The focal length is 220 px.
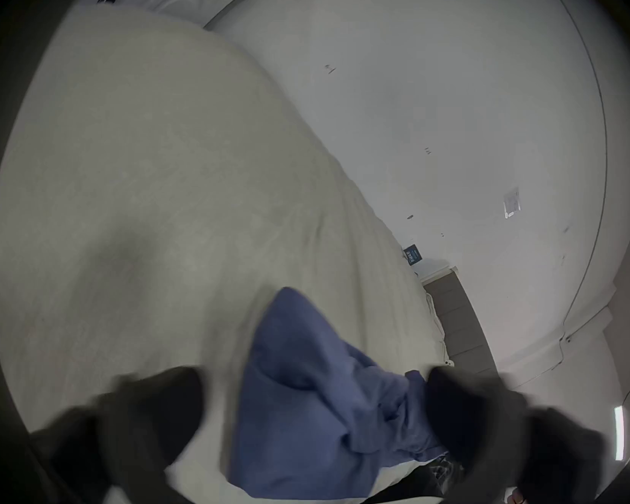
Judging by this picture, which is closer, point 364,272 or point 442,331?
point 364,272

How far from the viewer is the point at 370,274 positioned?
48.6 cm

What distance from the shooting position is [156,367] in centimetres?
8.3

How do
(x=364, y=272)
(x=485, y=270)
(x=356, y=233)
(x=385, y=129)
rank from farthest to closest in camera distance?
(x=485, y=270) > (x=385, y=129) > (x=356, y=233) > (x=364, y=272)

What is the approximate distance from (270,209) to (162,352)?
0.200 m

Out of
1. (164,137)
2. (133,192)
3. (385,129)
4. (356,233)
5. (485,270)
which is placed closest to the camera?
(133,192)

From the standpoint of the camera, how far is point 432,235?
1.385 meters

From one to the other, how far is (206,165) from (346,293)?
26.2cm

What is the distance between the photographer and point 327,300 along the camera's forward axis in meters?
0.269

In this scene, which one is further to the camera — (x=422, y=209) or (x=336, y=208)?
(x=422, y=209)

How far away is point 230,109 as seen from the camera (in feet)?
0.947

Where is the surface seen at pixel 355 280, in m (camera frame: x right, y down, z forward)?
(0.075, 0.052, 0.388)

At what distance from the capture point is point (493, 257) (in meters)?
1.468

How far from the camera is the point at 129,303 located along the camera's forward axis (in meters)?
0.088

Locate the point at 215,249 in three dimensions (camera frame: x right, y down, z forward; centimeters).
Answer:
(-7.9, -0.3, 16.1)

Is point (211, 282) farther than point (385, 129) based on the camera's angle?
No

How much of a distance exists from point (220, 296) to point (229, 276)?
20 millimetres

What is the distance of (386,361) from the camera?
0.341 meters

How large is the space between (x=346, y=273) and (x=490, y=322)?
2286mm

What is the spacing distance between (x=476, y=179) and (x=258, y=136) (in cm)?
139.2

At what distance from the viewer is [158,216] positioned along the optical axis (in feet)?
0.417

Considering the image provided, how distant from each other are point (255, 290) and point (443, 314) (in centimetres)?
148.9

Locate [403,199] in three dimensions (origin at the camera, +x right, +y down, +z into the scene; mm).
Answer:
(543, -329, 1235)
